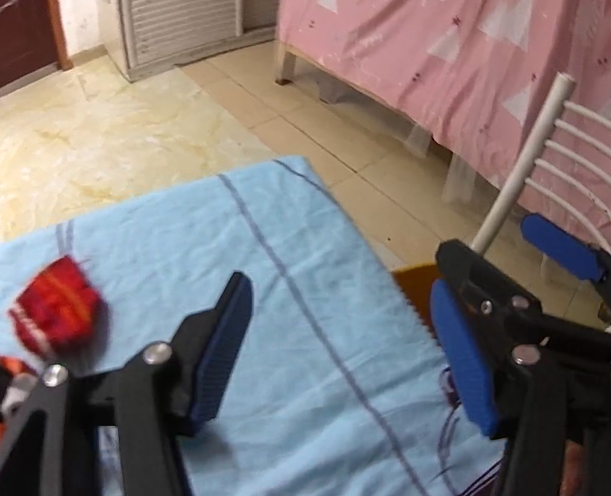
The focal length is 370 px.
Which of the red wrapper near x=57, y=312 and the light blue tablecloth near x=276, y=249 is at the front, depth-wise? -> The red wrapper.
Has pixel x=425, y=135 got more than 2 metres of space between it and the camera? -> No.
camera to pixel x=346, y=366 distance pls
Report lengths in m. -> 0.241 metres.
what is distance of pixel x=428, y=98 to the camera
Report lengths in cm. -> 124.3 centimetres.
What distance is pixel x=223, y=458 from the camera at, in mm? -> 199 millimetres.
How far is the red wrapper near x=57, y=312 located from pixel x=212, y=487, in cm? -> 15.7 centimetres.
